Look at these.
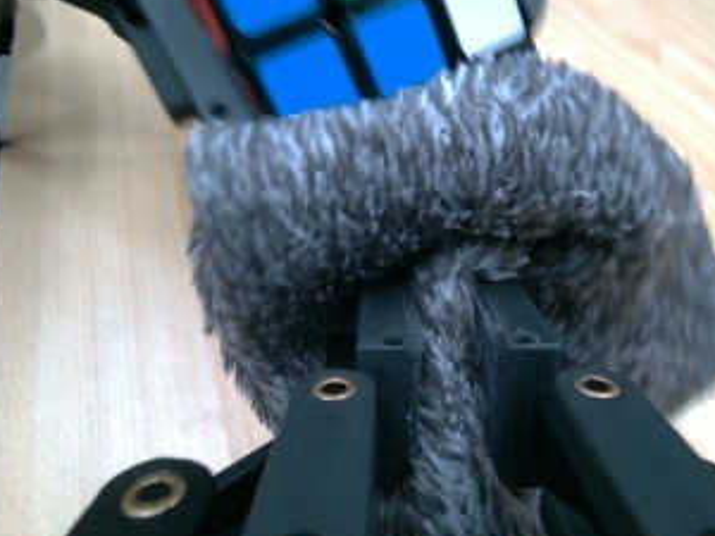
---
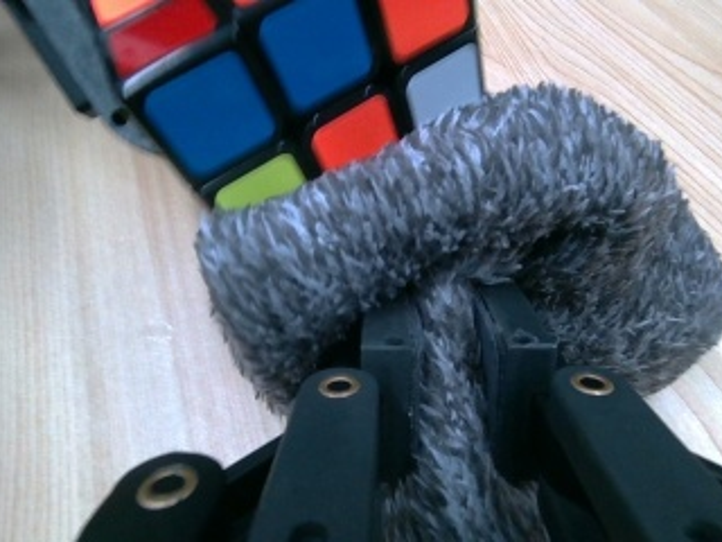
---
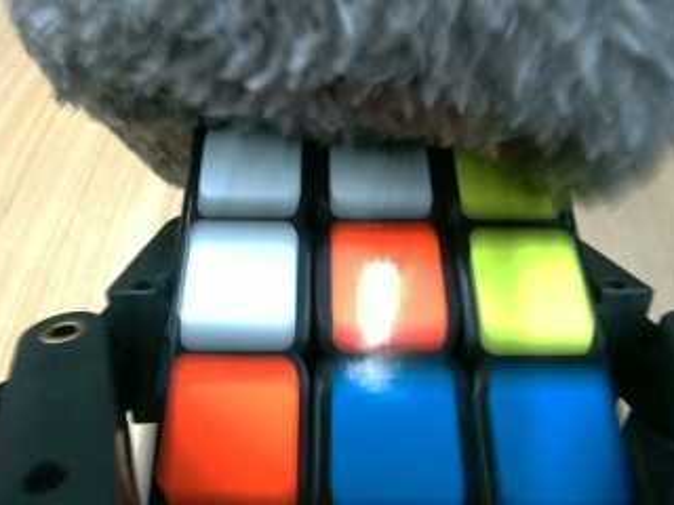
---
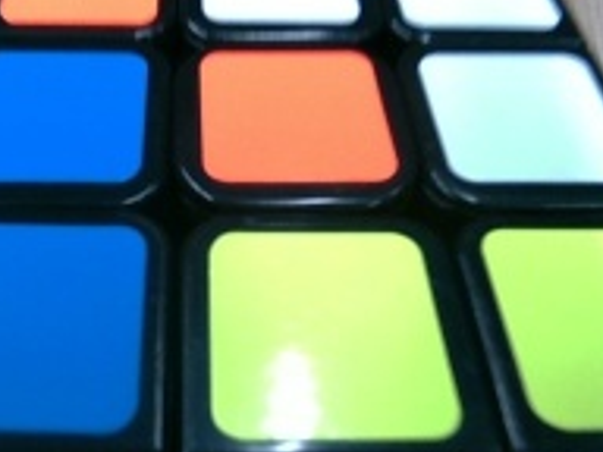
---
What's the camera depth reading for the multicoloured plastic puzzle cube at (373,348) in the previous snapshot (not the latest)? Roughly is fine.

~3 inches

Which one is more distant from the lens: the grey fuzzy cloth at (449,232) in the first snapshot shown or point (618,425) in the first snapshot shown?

The grey fuzzy cloth at (449,232) in the first snapshot shown

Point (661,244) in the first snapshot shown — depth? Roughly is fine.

~3 inches

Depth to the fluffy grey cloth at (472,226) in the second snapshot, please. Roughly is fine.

~3 inches

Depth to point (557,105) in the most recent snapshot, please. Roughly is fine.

~3 inches

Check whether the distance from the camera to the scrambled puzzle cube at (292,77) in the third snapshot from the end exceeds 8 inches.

No

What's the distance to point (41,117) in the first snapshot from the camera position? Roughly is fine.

~12 inches

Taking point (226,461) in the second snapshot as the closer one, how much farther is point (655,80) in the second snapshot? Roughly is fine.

~3 inches

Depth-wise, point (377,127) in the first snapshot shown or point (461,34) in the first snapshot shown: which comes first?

Point (377,127) in the first snapshot shown

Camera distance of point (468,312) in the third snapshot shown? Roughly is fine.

~3 inches

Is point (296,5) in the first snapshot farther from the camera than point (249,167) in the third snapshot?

Yes

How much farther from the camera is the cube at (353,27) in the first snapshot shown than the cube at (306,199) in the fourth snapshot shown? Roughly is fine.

3 inches

